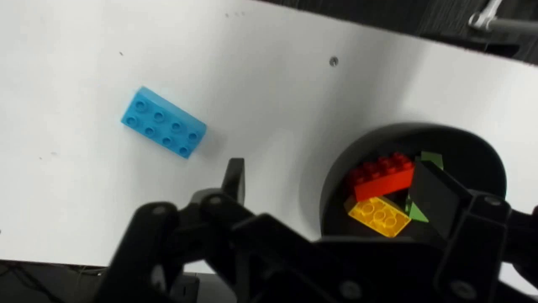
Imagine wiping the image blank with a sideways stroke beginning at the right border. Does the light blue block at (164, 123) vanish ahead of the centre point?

no

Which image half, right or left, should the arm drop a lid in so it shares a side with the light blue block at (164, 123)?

left

